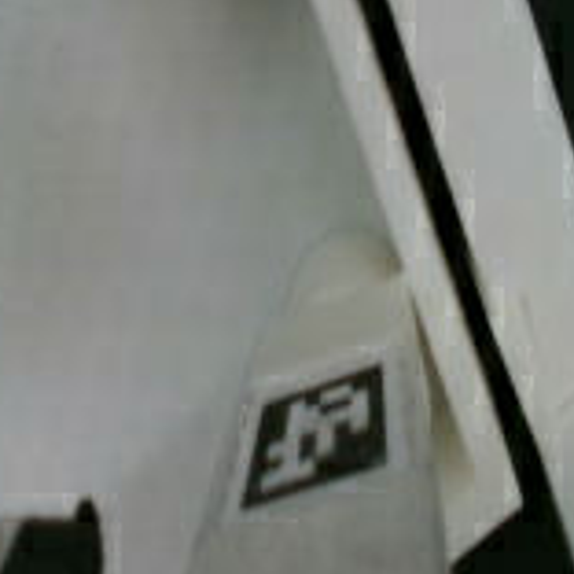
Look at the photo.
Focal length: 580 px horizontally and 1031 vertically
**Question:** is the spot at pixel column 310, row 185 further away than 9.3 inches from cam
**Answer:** no

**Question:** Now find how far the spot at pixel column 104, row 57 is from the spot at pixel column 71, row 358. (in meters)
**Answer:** about 0.046 meters

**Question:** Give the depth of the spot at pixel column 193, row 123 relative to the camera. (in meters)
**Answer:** about 0.140 meters

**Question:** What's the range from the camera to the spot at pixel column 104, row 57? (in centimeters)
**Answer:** about 14.0 centimeters

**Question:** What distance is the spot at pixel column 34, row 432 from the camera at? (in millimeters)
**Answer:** about 160 millimeters

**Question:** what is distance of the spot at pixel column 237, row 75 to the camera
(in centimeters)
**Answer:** about 13.7 centimeters

